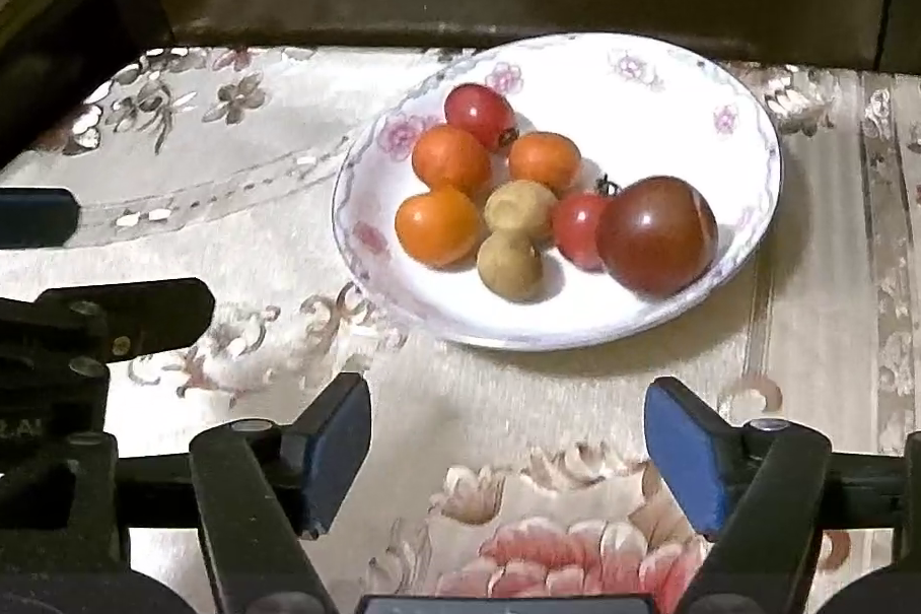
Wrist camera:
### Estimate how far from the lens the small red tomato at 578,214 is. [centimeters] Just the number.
27.8

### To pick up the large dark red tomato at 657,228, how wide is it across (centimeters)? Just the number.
4.1

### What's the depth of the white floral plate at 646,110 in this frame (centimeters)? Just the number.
34.2

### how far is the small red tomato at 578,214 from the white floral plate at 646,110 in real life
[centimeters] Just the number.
8.8

